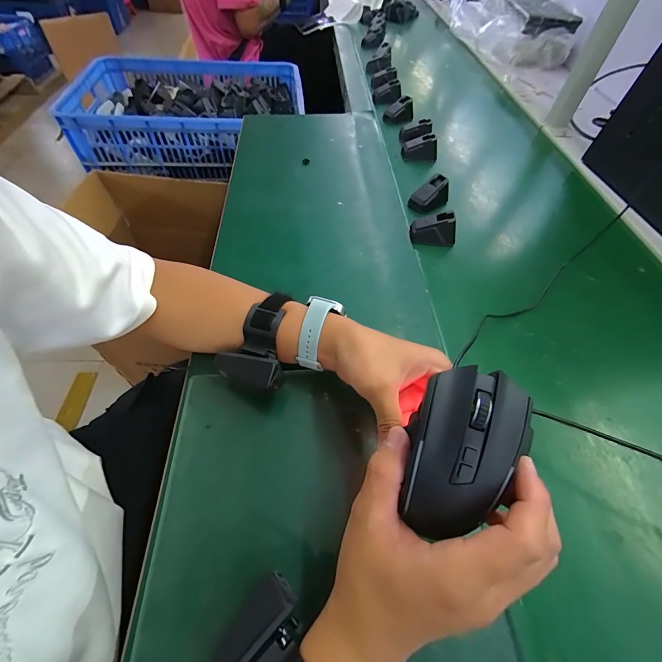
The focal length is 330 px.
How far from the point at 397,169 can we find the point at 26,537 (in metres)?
0.759

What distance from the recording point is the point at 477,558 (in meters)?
0.164

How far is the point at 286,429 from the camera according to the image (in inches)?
12.84

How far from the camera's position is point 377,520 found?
0.192 m

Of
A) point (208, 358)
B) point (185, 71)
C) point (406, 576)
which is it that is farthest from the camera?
point (185, 71)

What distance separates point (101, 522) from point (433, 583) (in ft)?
1.192

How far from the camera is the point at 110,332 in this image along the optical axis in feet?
1.020

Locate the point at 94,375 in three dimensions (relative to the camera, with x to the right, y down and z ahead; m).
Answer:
(-0.851, 0.160, 1.172)

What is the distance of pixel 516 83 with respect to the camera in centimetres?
95.0

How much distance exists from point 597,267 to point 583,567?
384 mm

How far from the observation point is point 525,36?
0.970m

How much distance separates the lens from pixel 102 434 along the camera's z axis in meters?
0.469

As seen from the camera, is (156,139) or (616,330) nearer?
(616,330)

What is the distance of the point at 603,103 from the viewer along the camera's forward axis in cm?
78.5

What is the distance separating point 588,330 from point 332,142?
22.18 inches

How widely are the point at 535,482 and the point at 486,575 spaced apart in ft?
0.171

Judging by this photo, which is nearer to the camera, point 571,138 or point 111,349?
point 571,138

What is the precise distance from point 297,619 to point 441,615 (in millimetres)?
118

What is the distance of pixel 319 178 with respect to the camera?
1.966ft

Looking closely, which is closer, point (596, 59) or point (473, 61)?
point (596, 59)

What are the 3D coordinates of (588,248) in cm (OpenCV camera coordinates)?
(37.0, -11.8, 47.0)

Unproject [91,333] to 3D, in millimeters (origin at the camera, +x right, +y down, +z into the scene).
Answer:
(-219, 3, 298)

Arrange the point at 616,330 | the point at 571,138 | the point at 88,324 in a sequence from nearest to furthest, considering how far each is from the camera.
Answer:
the point at 88,324 < the point at 616,330 < the point at 571,138
